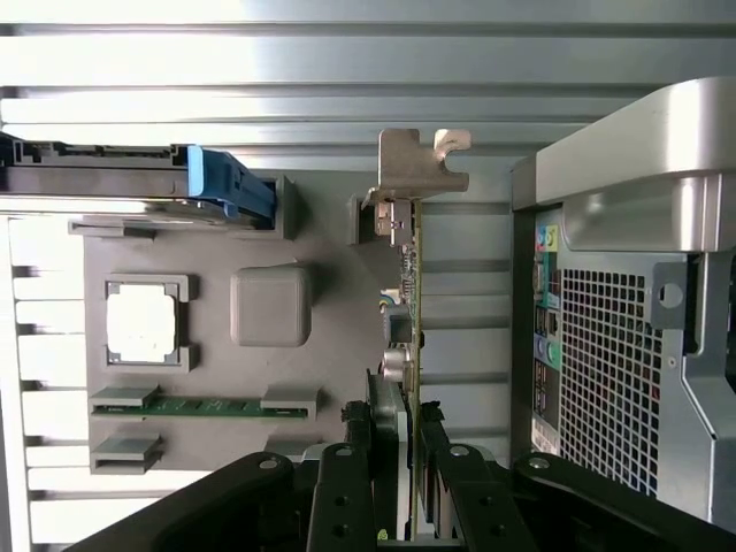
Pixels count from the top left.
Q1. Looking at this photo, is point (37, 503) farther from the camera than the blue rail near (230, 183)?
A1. yes

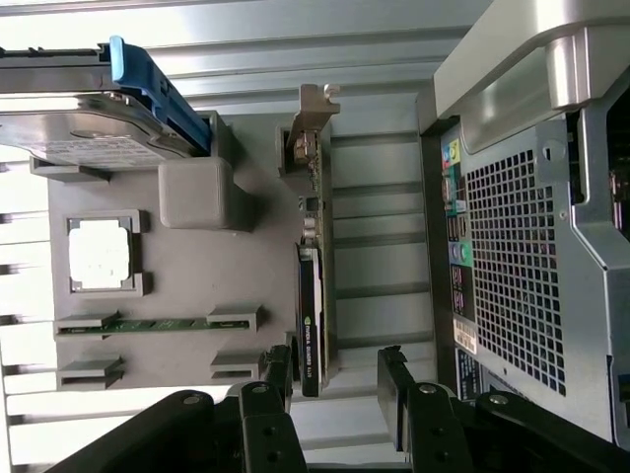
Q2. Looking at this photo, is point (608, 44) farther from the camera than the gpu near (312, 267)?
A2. no

